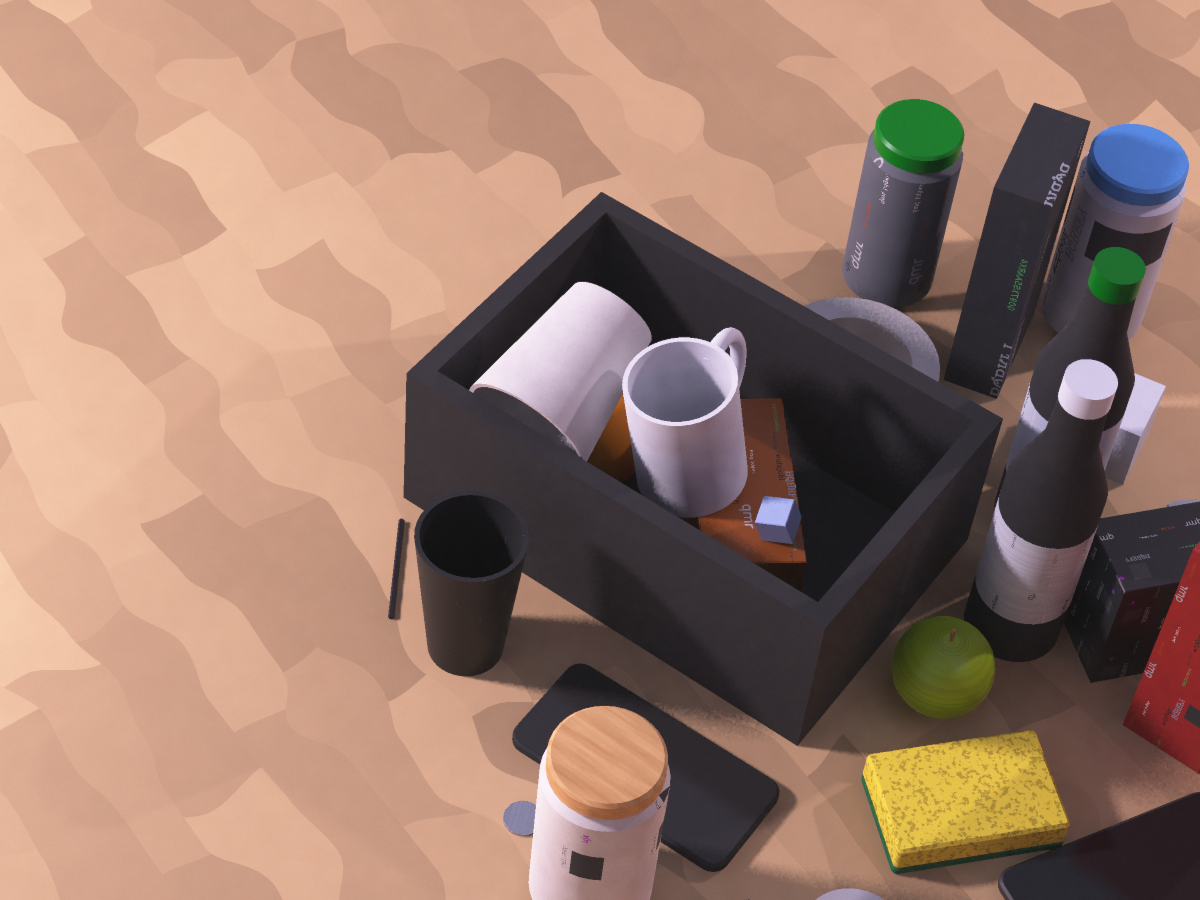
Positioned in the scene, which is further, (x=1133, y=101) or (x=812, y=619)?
(x=1133, y=101)

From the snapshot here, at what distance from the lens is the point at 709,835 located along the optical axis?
60.14 inches

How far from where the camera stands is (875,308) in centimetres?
178.1

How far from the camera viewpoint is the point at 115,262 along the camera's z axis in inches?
70.49

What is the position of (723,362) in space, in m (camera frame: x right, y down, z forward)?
(0.073, -0.051, 1.558)

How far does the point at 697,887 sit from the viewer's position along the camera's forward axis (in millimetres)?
1514

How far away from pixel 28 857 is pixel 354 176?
1.893 ft

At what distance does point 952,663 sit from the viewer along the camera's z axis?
1.561 meters

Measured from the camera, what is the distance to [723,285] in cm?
166.0

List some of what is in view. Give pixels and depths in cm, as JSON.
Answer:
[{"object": "jar", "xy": [599, 808], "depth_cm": 138.4}, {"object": "coin", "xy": [520, 818], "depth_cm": 153.3}]

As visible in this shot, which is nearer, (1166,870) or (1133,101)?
(1166,870)

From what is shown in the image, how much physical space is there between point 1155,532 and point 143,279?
27.14 inches

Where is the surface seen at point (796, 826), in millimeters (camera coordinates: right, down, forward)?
(115, 220, 1545)

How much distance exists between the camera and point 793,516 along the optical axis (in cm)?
157.0

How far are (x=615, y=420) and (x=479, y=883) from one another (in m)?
0.310

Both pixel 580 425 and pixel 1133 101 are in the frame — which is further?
pixel 1133 101

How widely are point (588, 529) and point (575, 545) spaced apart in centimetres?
2.3

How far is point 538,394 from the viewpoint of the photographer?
1543mm
